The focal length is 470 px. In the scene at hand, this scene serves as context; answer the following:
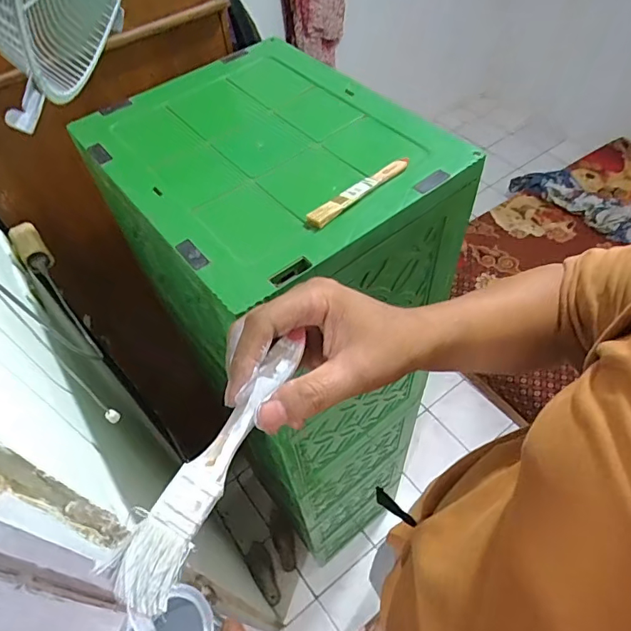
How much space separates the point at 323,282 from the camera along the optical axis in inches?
11.06

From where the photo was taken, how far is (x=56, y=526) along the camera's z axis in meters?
0.422

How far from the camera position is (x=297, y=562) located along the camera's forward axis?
1954 millimetres

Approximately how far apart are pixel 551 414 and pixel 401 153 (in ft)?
1.561

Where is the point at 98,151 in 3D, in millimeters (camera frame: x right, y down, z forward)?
(-331, -251, 723)

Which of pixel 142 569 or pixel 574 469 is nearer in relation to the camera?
pixel 142 569

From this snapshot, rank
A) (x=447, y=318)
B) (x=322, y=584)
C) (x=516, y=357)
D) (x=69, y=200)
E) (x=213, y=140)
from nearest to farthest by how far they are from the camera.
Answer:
(x=447, y=318), (x=516, y=357), (x=213, y=140), (x=69, y=200), (x=322, y=584)

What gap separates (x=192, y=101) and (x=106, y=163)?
187 millimetres

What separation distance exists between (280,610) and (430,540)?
5.898ft

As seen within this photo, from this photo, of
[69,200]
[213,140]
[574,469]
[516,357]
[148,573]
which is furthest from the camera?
[69,200]

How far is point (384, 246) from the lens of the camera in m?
0.634

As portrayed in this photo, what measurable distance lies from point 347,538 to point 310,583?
0.228 m

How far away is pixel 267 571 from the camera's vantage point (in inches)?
75.65

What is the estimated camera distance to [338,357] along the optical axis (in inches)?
10.73

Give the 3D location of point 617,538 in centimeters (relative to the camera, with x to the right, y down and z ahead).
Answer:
(14.2, 10.5, 22.2)

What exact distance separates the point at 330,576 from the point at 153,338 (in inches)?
50.46

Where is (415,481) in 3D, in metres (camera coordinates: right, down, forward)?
(0.444, 0.732, 2.094)

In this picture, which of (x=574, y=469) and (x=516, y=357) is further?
(x=516, y=357)

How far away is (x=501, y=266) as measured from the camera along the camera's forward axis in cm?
270.2

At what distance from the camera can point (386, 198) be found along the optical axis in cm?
60.4

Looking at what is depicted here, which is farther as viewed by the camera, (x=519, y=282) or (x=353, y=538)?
(x=353, y=538)

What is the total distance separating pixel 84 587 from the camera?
1.578 ft

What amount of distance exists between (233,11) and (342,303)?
97.5 cm
